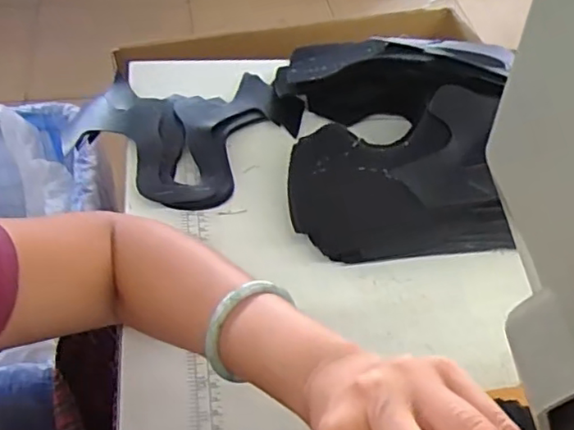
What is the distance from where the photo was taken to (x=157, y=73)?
0.70m

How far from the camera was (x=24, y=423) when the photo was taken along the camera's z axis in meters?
0.68

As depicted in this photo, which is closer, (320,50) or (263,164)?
(263,164)

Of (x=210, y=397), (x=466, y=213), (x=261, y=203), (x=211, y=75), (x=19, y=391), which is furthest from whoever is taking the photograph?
(x=211, y=75)

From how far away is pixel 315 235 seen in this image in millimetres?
518

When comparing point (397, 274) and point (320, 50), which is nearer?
point (397, 274)

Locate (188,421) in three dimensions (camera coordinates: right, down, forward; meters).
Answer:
(-0.069, 0.143, 0.419)

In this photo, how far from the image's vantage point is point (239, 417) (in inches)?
16.52

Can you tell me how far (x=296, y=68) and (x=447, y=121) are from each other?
0.671ft

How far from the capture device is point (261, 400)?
42.7 cm

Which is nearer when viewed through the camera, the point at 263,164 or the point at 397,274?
the point at 397,274

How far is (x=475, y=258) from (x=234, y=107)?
28.1 centimetres

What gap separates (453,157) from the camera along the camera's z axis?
1.663 ft

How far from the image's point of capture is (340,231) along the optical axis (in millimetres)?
517

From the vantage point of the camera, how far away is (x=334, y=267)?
0.52m

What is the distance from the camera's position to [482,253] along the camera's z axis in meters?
0.54

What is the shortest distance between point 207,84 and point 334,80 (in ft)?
0.59

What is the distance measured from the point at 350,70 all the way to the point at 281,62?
12.4cm

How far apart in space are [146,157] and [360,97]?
227mm

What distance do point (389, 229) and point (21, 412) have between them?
0.45 metres

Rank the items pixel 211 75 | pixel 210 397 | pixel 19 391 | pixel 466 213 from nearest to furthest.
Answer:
pixel 210 397 < pixel 466 213 < pixel 19 391 < pixel 211 75

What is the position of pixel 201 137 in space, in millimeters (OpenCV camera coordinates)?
(-85, -76, 595)

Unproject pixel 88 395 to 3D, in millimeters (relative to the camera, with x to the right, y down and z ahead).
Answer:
(-176, 161, 536)
